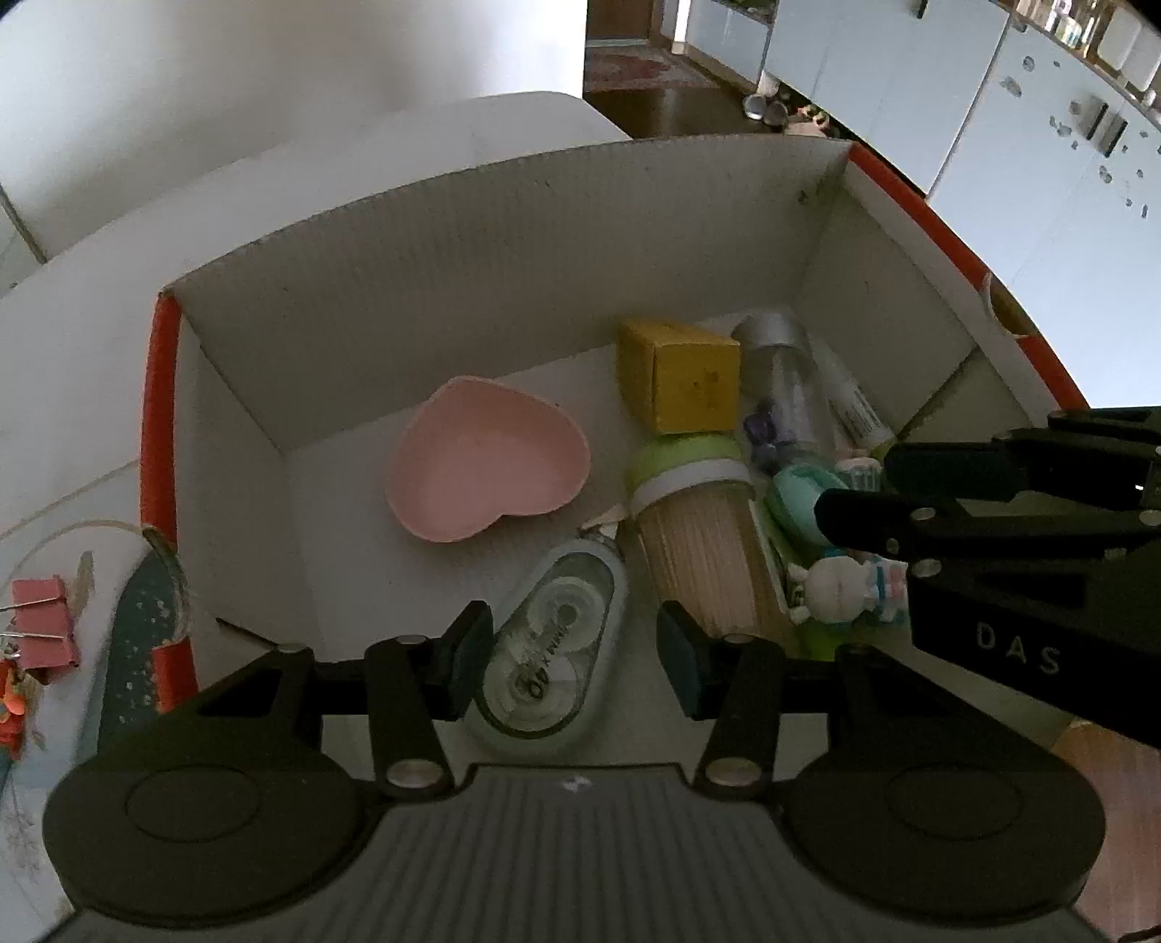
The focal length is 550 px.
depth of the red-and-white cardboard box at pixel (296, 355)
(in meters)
0.175
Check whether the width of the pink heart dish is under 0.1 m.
Yes.
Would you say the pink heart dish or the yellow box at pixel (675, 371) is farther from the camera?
pink heart dish
